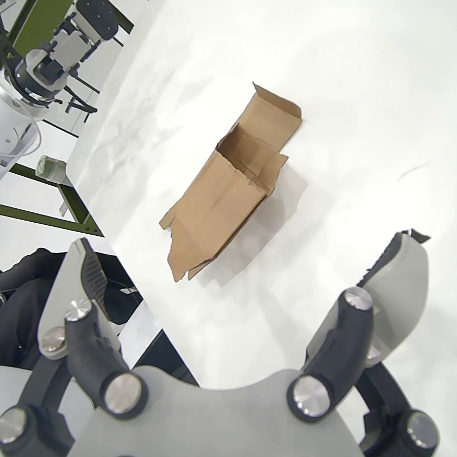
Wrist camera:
From the image, estimate how long the cardboard really is. Round it.
=> 23 cm.
Need depth of the cardboard from the camera. Round it.
=> 24 cm.
